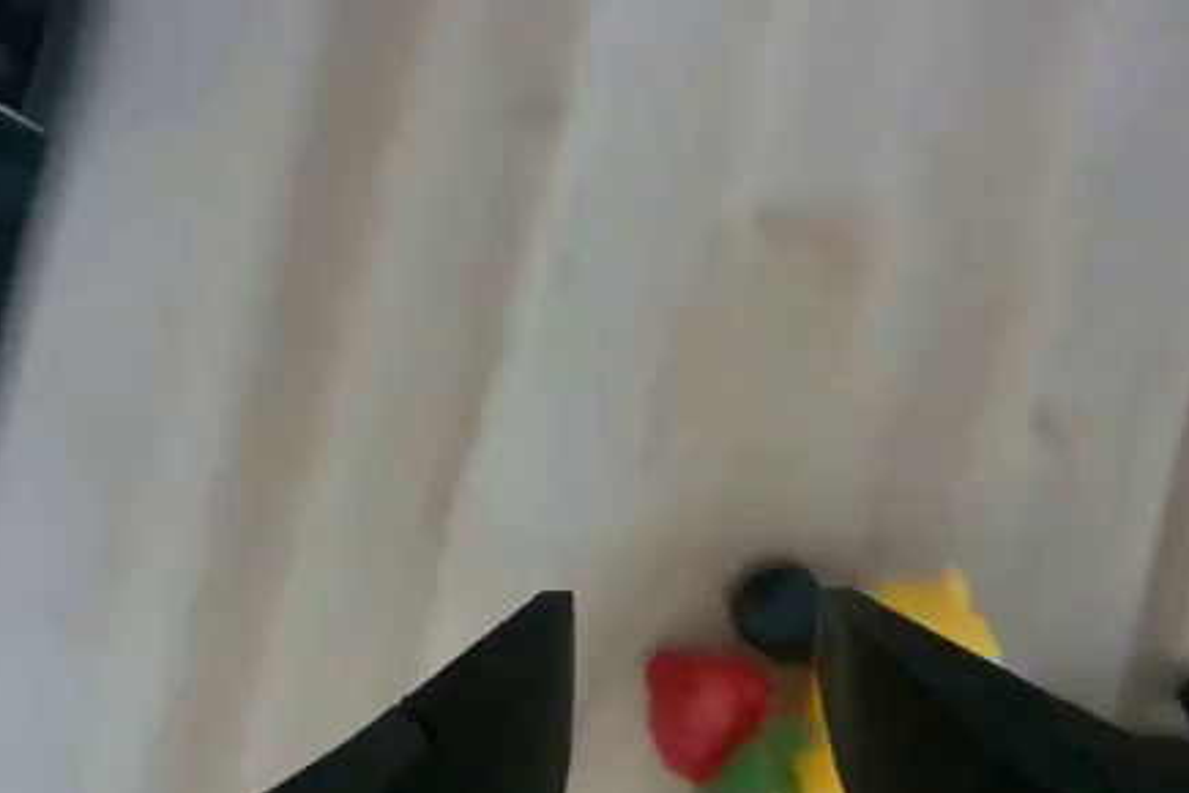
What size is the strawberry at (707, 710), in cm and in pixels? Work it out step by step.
Real size ≈ 3.1 cm
Opposite edges: (707, 649), (707, 783)
Size in the image = 783 - 649 = 134 px
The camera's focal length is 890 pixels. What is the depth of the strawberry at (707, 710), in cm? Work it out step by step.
Distance from the camera = focal length · real size / size in the image = 890 · 3.1 / 134 = 20.6 cm
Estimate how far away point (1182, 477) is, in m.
0.22
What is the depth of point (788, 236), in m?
0.23
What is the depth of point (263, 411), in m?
0.24
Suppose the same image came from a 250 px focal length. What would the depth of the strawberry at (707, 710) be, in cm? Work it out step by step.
Distance from the camera = focal length · real size / size in the image = 250 · 3.1 / 134 = 5.8 cm
